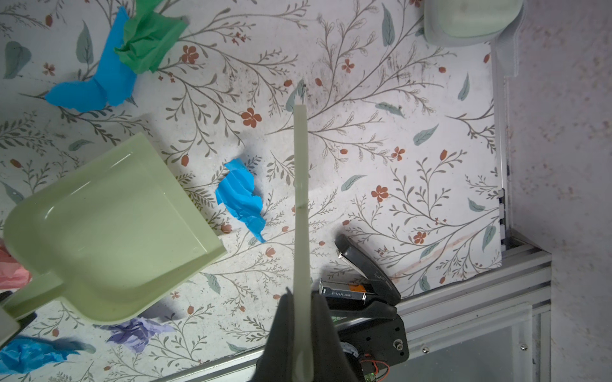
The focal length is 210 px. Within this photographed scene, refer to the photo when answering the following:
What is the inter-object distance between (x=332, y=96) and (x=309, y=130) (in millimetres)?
39

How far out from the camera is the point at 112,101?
19.6 cm

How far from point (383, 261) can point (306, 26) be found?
25.8 cm

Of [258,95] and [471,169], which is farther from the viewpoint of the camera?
[471,169]

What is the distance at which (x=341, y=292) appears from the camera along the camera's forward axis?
24.5 cm

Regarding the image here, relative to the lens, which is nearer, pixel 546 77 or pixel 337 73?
pixel 337 73

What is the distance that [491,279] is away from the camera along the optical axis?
286 mm

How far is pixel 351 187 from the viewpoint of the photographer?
0.242 m

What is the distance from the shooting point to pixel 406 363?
30.3 centimetres

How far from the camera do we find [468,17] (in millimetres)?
176

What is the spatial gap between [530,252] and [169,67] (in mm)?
497

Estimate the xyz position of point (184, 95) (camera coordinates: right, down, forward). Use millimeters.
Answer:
(-117, -82, 209)

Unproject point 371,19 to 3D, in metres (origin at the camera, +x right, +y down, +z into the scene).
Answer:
(0.065, -0.152, 0.208)

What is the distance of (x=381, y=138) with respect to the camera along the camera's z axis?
0.767 ft

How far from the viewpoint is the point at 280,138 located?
22.4cm

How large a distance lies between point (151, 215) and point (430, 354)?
0.397 metres

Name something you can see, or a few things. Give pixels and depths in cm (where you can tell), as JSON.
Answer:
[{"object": "pale tub", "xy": [470, 20], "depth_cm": 17.8}, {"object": "sweeper blade", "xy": [301, 165]}]
